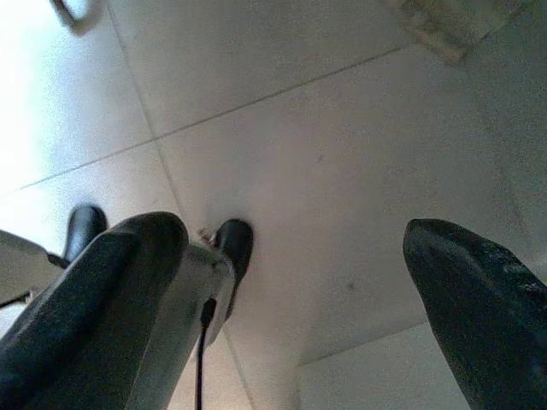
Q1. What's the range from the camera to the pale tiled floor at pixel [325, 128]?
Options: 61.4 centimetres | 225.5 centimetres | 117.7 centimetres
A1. 61.4 centimetres

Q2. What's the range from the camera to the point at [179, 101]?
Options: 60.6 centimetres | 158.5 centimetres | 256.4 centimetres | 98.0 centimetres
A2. 60.6 centimetres

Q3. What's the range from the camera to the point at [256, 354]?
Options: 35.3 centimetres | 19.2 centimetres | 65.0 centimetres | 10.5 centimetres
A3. 65.0 centimetres

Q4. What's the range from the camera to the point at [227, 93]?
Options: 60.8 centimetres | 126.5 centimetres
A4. 60.8 centimetres

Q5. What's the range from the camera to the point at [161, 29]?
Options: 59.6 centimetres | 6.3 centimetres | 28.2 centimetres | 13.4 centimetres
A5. 59.6 centimetres

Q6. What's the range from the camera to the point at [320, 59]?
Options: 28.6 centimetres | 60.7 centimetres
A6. 60.7 centimetres

